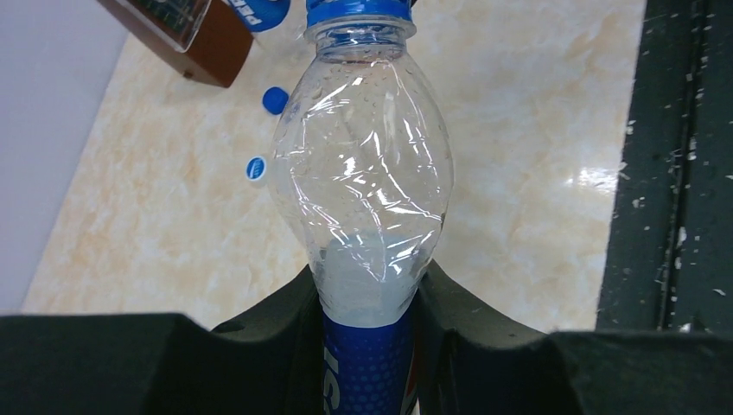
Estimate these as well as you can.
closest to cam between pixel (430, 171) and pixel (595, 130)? pixel (430, 171)
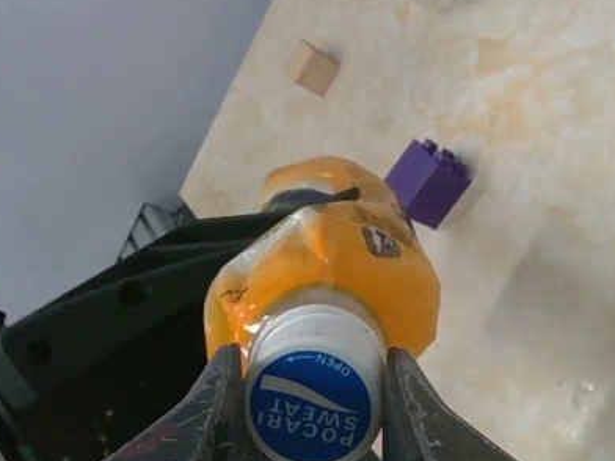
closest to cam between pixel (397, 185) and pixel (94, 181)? pixel (397, 185)
